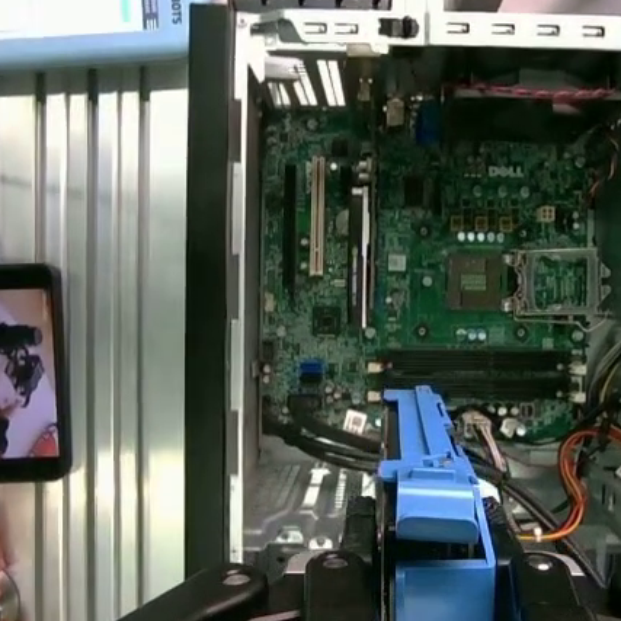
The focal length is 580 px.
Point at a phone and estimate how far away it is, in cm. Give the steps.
Position in the image: (6, 307)
Edge pixels: (4, 265), (16, 481)
Size in pixels = sqrt((16 - 4)**2 + (481 - 265)**2) = 216 px
Physical size ~ 16.5 cm
Depth = focal length * physical size / size in pixels = 580 * 16.5 / 216 = 44.3 cm
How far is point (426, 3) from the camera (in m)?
0.45
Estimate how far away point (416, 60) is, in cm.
29.9
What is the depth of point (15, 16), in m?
0.41
